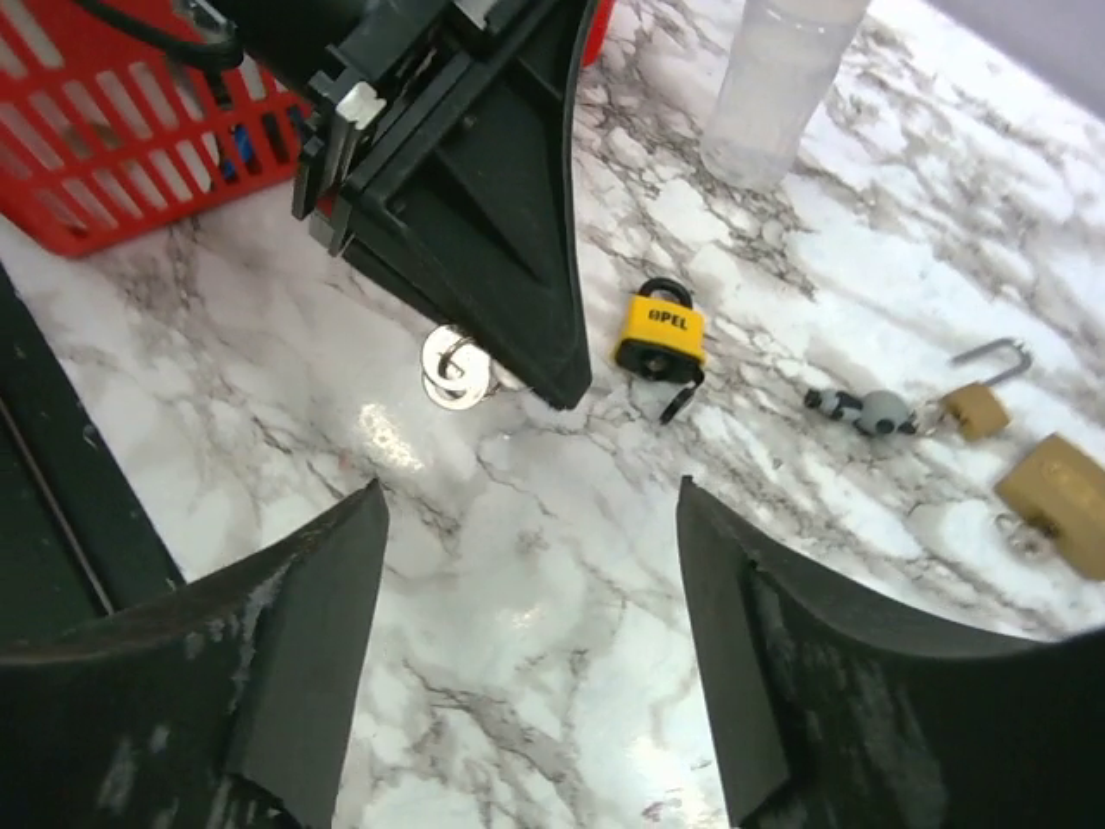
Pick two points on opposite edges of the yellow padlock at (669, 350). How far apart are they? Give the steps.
Physical size ≈ 5.9 cm
Opposite edges: (632, 301), (697, 386)
Size in the image = √((697 − 632)² + (386 − 301)²) = 107 px
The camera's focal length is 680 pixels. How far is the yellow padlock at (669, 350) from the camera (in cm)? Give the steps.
Depth = focal length × physical size ÷ size in the image = 680 × 5.9 ÷ 107 = 37.5 cm
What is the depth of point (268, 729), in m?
0.090
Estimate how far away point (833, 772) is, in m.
0.069
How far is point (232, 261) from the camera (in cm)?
40.1
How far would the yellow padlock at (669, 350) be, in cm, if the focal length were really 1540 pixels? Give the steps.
Depth = focal length × physical size ÷ size in the image = 1540 × 5.9 ÷ 107 = 84.9 cm
